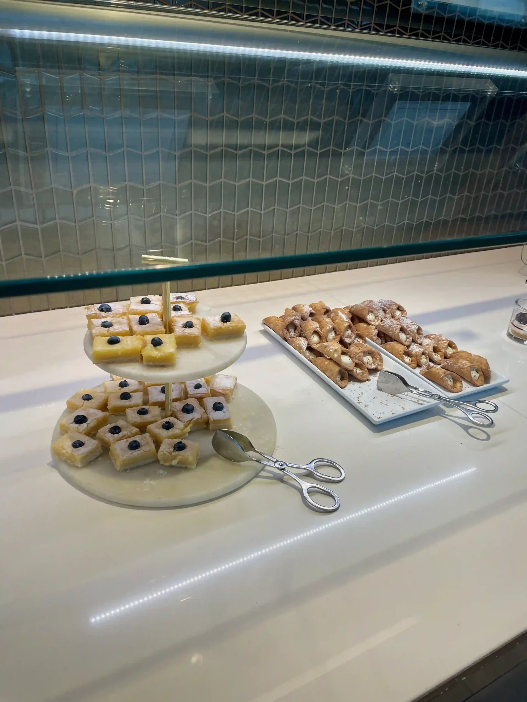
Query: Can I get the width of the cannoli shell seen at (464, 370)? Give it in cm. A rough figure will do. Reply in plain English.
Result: Maybe 3 cm.
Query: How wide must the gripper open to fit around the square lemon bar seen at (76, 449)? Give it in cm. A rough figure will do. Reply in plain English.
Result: The square lemon bar seen at (76, 449): about 4 cm.
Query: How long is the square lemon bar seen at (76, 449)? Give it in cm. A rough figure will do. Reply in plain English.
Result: Best guess, 6 cm.
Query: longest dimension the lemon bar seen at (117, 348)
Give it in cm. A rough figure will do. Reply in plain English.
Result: 6 cm end to end.
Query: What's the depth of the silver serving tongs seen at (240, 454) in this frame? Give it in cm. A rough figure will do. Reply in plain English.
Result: Looks like 97 cm.
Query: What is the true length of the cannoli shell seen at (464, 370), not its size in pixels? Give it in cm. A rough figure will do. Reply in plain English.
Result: close to 7 cm
